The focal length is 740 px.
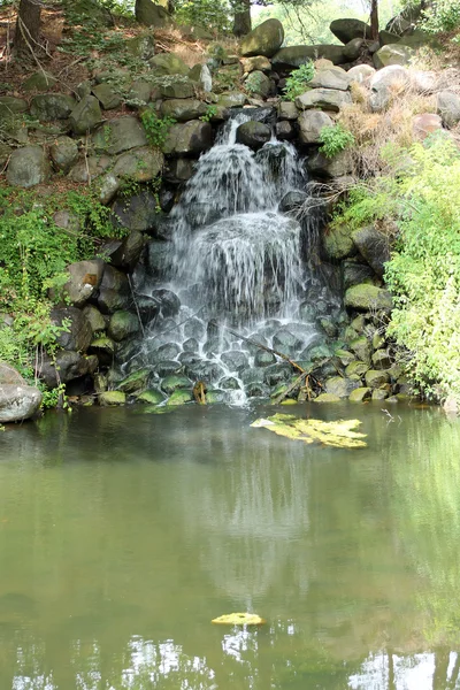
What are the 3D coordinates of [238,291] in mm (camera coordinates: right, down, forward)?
(157, -970, 13375)

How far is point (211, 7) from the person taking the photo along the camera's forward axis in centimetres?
2048

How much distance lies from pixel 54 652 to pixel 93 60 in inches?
603

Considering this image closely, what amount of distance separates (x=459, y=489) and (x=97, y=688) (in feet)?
13.5

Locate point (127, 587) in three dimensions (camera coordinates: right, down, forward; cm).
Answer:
(-67, 157, 477)

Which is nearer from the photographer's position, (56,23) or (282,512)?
(282,512)

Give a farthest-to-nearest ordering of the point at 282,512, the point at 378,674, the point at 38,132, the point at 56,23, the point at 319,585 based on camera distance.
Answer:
the point at 56,23 > the point at 38,132 > the point at 282,512 > the point at 319,585 > the point at 378,674

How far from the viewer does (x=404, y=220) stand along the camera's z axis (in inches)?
446

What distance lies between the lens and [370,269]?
13.0m

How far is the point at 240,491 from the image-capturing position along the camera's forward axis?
687 centimetres

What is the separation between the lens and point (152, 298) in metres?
13.6

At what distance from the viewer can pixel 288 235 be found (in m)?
13.8

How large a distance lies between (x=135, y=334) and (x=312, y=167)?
476 centimetres

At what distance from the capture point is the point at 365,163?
1338 cm

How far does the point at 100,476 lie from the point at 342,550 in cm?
290

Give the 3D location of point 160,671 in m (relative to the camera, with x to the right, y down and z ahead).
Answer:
(-0.36, 1.68, 3.80)

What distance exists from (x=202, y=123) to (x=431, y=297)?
22.0 feet

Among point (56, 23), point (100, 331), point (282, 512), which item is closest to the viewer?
point (282, 512)

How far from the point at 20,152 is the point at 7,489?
8.72 m

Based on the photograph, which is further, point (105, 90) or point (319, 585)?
point (105, 90)

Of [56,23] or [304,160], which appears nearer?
[304,160]

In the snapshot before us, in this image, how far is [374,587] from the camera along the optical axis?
4719 mm

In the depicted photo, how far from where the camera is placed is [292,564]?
5129 mm
